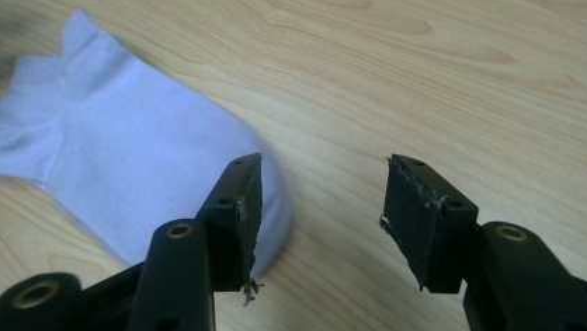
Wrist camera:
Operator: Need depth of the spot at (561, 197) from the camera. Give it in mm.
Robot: 146
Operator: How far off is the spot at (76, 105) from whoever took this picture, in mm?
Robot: 171
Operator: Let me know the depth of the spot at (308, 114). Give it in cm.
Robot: 17
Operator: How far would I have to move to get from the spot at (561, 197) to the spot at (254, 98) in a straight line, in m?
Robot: 0.16
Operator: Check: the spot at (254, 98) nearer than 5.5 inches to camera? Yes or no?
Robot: No
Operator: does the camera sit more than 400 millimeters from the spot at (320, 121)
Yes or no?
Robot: No
